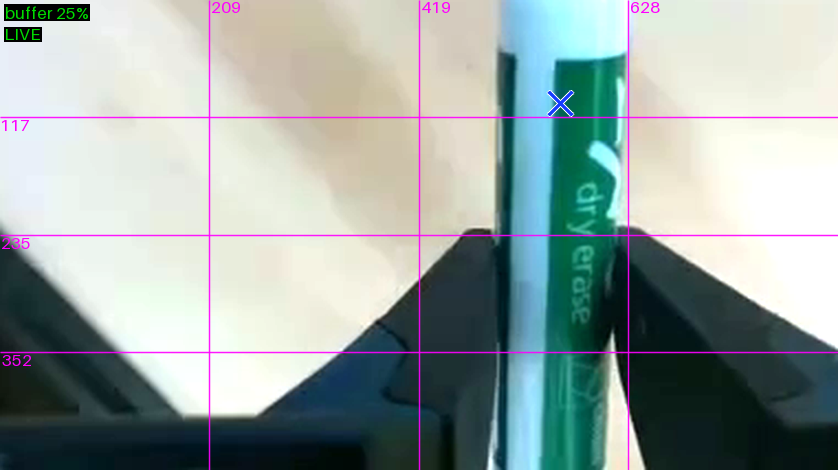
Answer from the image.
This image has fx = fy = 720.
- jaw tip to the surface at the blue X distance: 34 mm
